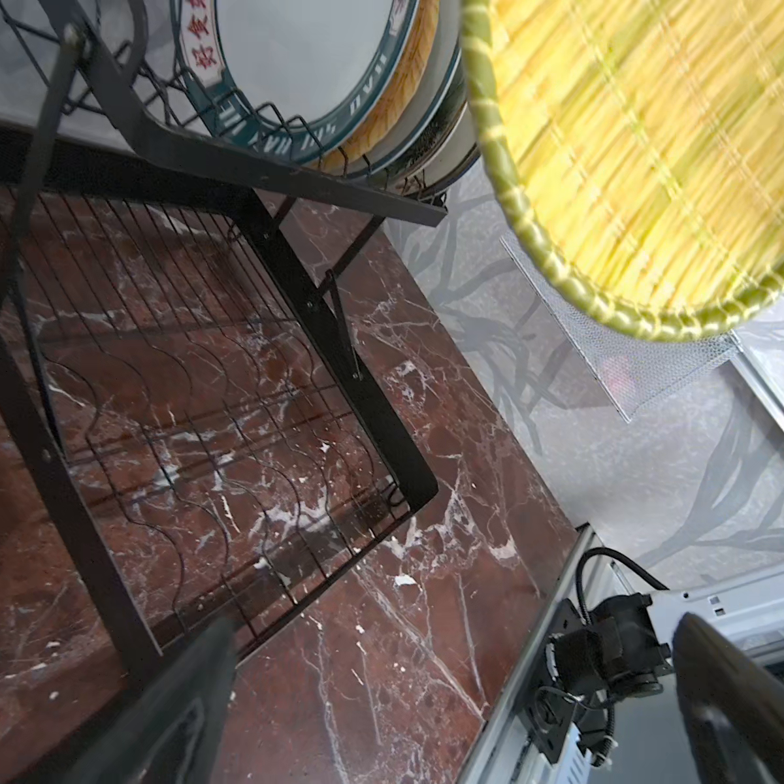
For the fingertips to be even with the dish rack @ (x=223, y=458), the arm must advance 26.4 centimetres.
In this image, the dish rack @ (x=223, y=458) sits on the gripper's left.
